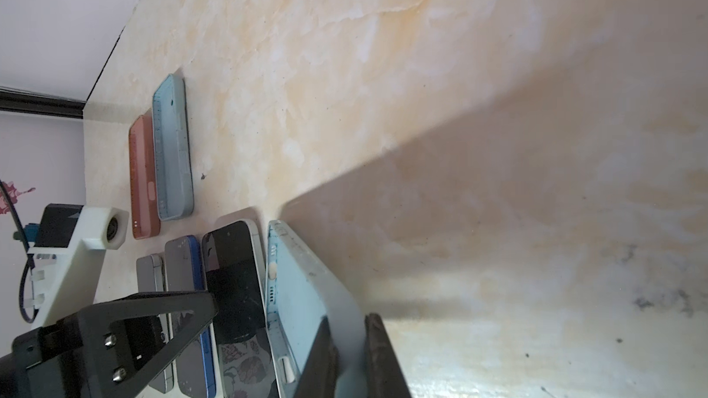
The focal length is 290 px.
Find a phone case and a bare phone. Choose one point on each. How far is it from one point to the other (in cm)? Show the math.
Phone case: pixel (141, 141), depth ≈ 40.6 cm
Bare phone: pixel (150, 265), depth ≈ 35.7 cm
Gap in the image plane ≈ 15.2 cm
Depth gap = 40.6 − 35.7 = 4.9 cm
Total distance = √(gap in the image plane² + depth gap²) = √(15.2² + 4.9²) = 16.0 cm
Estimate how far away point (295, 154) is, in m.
0.209
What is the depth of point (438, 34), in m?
0.144
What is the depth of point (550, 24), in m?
0.115
